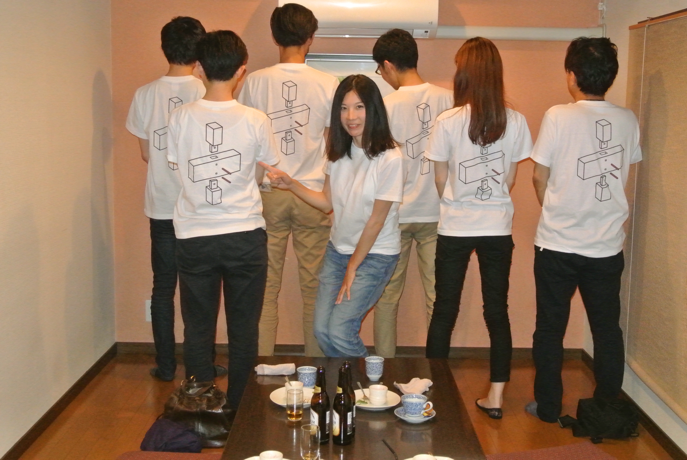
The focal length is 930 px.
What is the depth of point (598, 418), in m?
3.905
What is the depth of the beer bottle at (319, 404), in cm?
283.3
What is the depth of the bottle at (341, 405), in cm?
279.3
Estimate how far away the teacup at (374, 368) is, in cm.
344.7
